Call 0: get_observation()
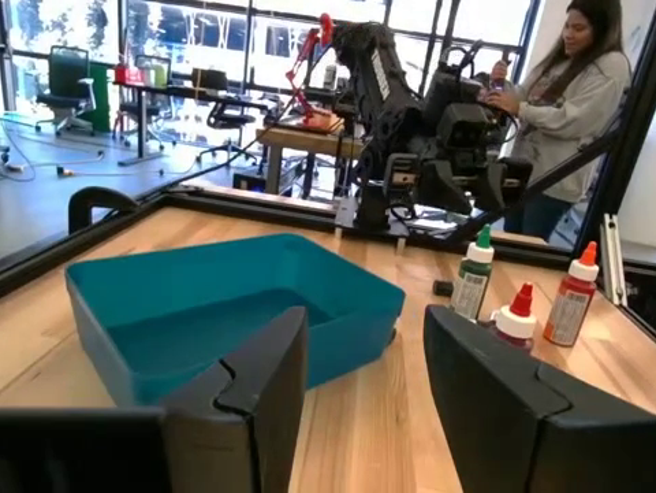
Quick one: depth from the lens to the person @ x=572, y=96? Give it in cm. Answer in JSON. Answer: {"answer_cm": 158.4}
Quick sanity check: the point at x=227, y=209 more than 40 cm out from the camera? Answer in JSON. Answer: {"answer": true}
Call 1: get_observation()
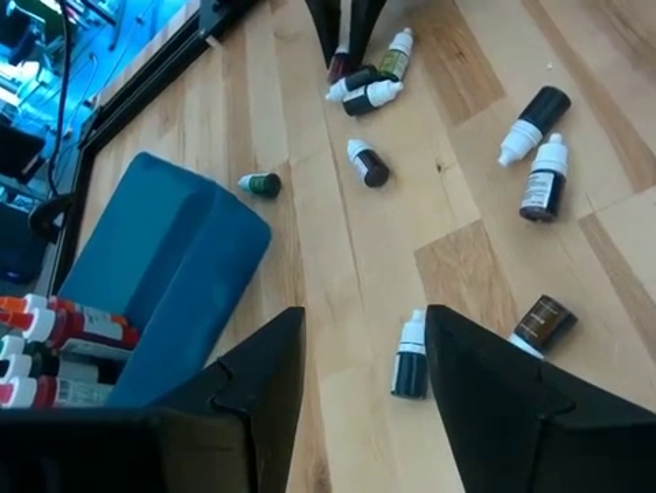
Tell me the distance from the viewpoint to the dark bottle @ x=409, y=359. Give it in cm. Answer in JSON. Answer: {"answer_cm": 23.7}
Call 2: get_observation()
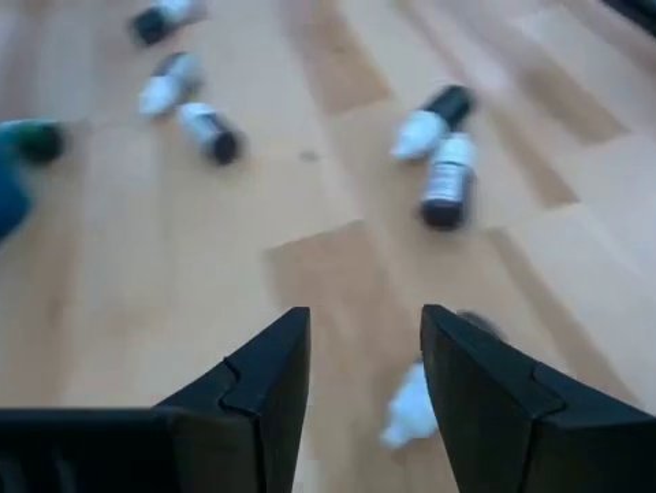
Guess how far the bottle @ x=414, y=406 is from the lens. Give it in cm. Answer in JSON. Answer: {"answer_cm": 13.2}
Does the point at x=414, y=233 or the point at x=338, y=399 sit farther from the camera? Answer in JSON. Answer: {"answer": "point at x=414, y=233"}
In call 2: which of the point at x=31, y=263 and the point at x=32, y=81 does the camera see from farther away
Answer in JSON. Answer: {"answer": "point at x=32, y=81"}
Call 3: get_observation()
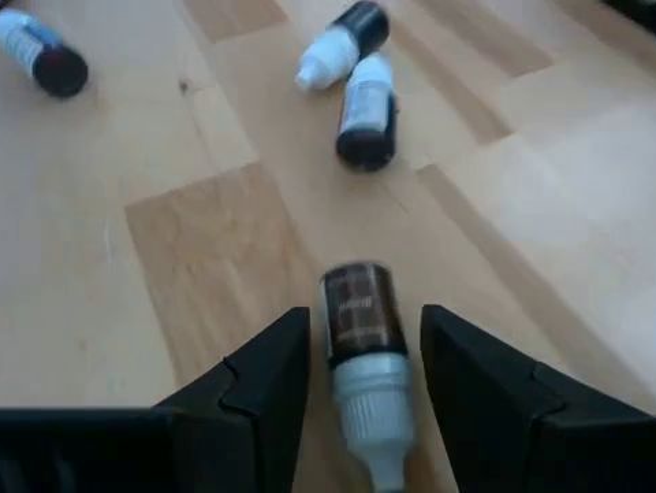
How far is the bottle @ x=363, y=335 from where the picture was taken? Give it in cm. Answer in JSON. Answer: {"answer_cm": 9.6}
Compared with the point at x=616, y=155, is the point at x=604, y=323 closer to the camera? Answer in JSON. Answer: {"answer": true}
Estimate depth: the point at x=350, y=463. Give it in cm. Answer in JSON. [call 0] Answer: {"answer_cm": 30.0}
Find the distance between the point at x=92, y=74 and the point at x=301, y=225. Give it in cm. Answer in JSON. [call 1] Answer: {"answer_cm": 453.6}
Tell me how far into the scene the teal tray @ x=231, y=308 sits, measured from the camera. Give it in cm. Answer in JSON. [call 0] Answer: {"answer_cm": 47.2}
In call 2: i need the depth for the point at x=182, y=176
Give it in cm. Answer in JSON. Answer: {"answer_cm": 23.2}
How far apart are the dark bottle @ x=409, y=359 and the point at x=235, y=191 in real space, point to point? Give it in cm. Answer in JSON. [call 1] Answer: {"answer_cm": 26.5}
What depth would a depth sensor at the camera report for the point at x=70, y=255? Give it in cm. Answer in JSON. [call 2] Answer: {"answer_cm": 21.1}
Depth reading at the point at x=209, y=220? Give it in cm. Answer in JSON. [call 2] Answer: {"answer_cm": 21.0}
